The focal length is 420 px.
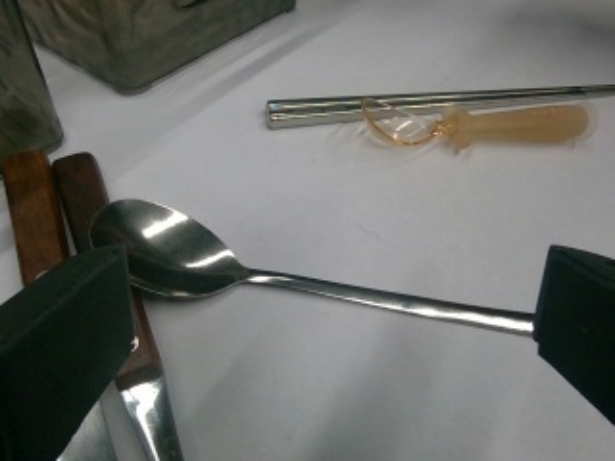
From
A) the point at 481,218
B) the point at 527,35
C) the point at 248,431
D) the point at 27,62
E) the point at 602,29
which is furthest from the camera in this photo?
the point at 602,29

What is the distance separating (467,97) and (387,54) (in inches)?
2.31

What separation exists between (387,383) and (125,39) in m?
0.182

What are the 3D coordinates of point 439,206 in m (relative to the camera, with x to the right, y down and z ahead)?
(0.058, -0.011, 0.187)

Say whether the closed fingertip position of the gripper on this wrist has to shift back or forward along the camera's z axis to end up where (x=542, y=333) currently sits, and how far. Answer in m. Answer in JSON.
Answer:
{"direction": "back", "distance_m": 0.034}

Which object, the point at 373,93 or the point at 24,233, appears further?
the point at 373,93

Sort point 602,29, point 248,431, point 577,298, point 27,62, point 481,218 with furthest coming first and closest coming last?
1. point 602,29
2. point 481,218
3. point 27,62
4. point 248,431
5. point 577,298

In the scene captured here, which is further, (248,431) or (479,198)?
(479,198)

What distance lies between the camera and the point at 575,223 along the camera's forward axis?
0.629ft

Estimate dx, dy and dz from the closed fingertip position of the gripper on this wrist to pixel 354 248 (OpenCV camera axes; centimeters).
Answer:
(1.3, 0.0, 5.2)

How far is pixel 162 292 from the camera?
0.443 feet

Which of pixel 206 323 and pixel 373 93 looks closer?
pixel 206 323

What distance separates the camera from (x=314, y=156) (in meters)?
0.196

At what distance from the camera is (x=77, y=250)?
139mm

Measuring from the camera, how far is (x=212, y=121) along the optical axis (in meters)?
0.202

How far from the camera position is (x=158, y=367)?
0.121 metres

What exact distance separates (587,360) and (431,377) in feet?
0.236

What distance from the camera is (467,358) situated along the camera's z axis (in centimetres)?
14.4

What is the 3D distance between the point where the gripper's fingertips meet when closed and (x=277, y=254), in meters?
0.049

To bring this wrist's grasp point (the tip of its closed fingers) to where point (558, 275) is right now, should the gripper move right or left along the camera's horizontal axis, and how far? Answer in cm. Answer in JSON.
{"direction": "right", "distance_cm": 4.0}

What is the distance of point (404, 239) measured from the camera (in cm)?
17.3

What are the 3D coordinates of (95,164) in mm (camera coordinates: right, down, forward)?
(-84, -26, 163)

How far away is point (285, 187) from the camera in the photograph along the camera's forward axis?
0.596 ft

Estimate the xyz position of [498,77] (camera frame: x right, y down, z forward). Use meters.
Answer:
(0.119, -0.096, 0.264)

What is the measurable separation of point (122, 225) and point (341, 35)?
20.3cm

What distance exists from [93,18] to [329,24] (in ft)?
0.506

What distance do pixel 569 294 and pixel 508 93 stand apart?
20.8 centimetres
